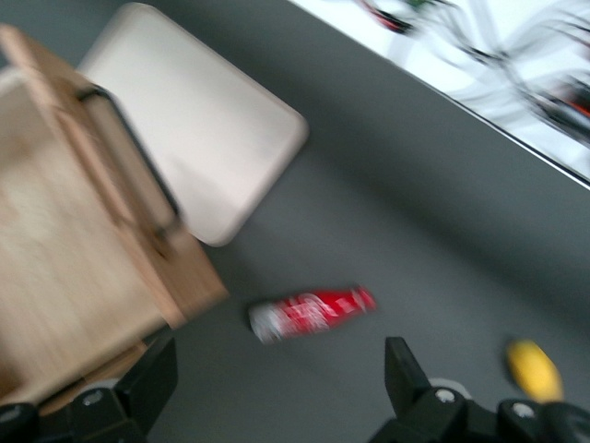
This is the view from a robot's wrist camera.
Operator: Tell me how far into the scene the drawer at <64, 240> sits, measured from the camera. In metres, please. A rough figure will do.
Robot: ~0.38 metres
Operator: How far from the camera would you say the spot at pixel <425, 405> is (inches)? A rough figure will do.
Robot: ~4 inches
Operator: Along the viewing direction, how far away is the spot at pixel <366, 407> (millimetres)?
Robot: ~590 millimetres
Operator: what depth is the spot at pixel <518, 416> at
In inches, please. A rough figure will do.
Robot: ~3 inches
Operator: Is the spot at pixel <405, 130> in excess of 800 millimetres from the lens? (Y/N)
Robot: N
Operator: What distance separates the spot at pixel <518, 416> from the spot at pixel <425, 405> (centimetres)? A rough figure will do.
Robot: ~2 centimetres
